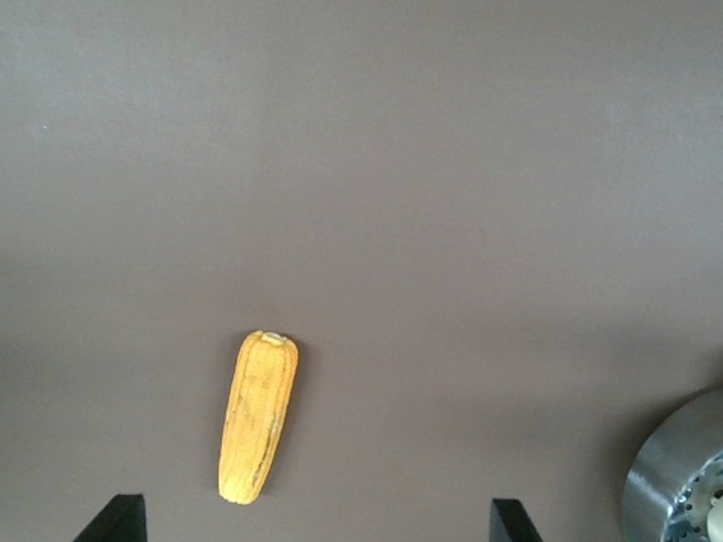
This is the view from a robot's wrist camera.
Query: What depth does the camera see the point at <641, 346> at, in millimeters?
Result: 513
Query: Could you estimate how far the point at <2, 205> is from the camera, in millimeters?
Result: 506
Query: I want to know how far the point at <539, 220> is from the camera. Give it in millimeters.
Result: 498
